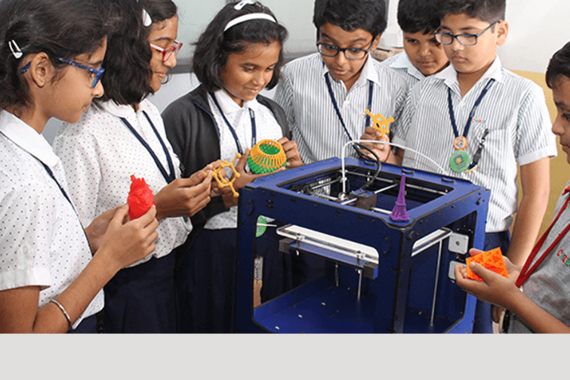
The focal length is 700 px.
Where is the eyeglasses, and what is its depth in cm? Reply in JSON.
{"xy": [65, 60], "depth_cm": 110.8}
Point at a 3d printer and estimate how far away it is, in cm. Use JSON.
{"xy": [363, 248], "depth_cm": 114.1}
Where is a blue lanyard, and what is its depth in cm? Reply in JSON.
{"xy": [149, 149], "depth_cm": 139.5}
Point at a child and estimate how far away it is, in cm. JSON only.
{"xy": [482, 119], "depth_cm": 155.8}
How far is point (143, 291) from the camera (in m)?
1.411
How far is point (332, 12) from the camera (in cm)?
165.4
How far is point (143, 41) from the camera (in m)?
1.388
